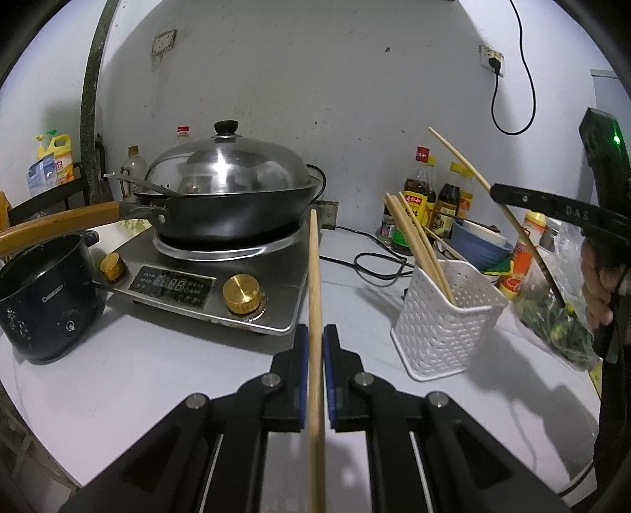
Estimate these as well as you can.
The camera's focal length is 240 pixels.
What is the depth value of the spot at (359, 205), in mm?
About 644 mm.
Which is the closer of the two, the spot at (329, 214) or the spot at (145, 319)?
The spot at (145, 319).
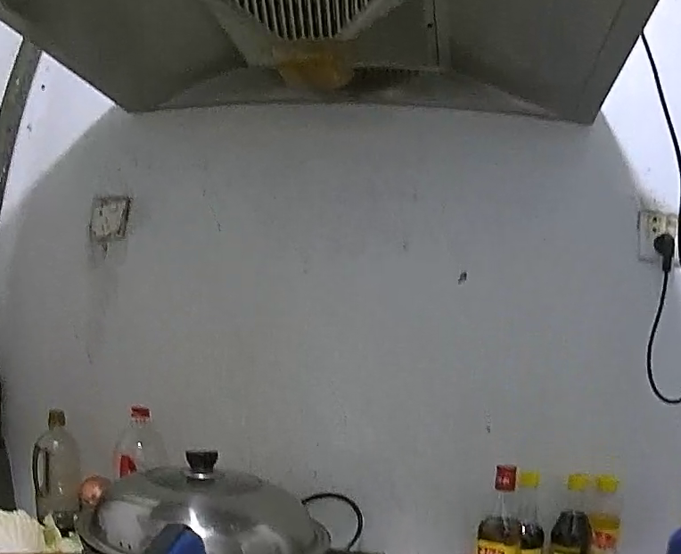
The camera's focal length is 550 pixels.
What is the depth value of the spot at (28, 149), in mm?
About 1137 mm.
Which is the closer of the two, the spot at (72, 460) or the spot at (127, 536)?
The spot at (127, 536).
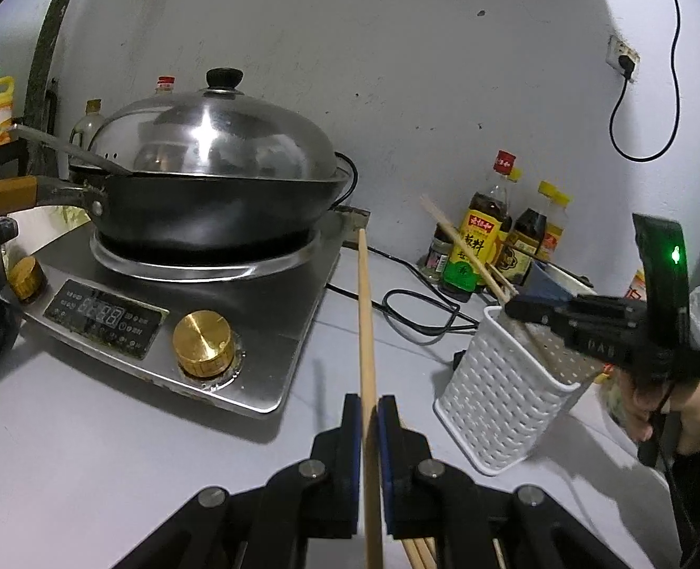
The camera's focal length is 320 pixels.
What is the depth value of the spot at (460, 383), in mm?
About 266 mm.
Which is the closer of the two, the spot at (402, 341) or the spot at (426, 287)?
The spot at (402, 341).
